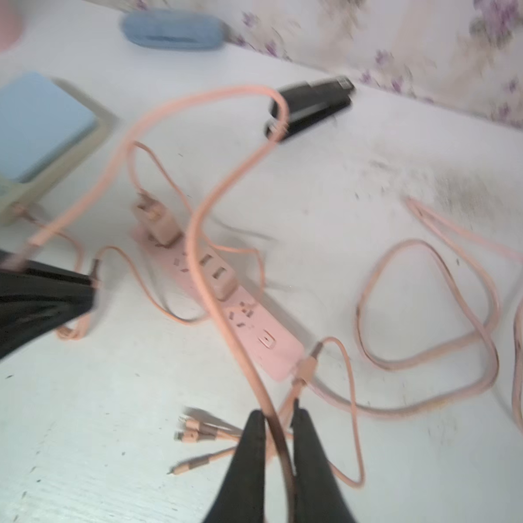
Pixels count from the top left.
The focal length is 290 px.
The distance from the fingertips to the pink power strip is 0.21 metres.
